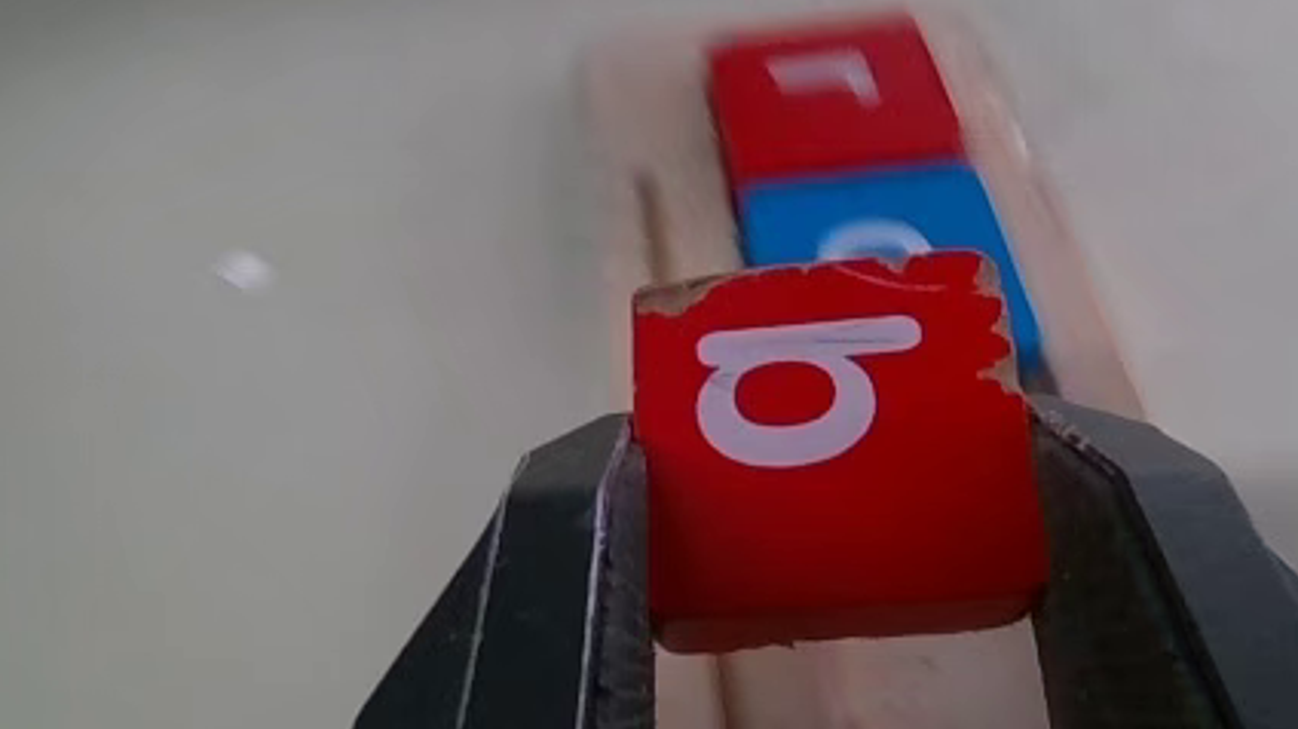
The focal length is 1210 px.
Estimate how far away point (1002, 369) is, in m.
0.096
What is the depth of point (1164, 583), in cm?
6.8
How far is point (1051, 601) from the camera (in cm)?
8.8
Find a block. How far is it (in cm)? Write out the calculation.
Pixel: (831, 408)
Endpoints: (647, 468), (1025, 434)
Size in pixels = sqrt((1025 - 647)^2 + (468 - 434)^2) = 380 px
True size ≈ 2.9 cm
Distance from the camera = focal length * true size / size in pixels = 1210 * 2.9 / 380 = 9.2 cm
